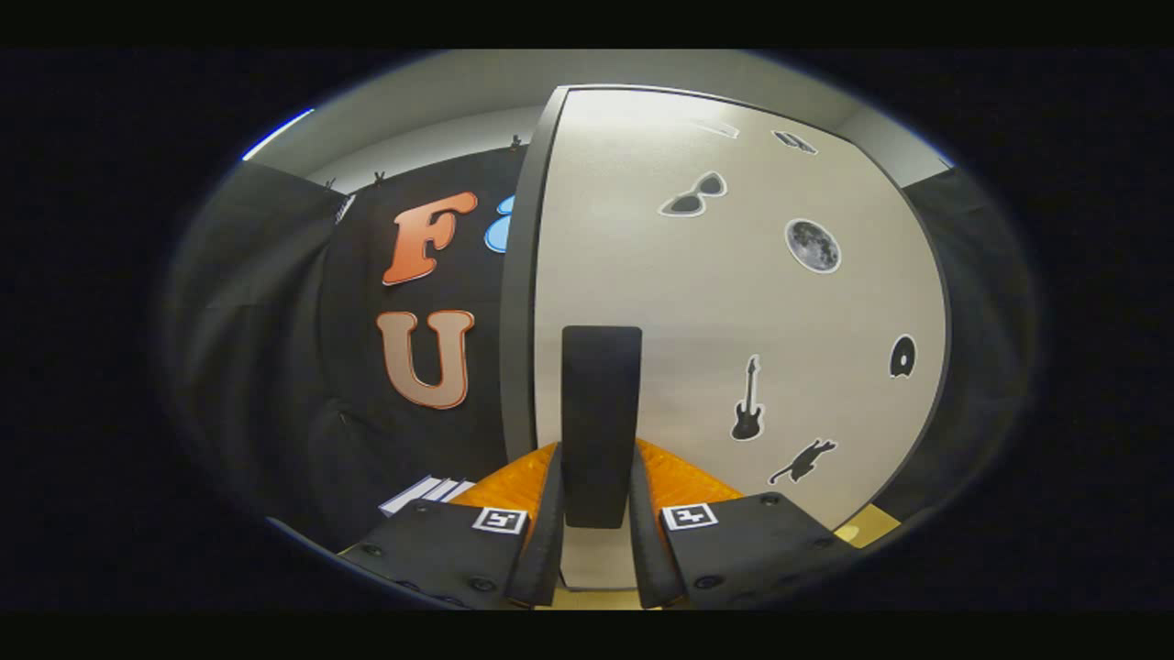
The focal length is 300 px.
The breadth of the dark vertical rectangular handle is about 31 mm.
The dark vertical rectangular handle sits 118 mm from the camera.
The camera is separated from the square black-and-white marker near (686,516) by 66 mm.
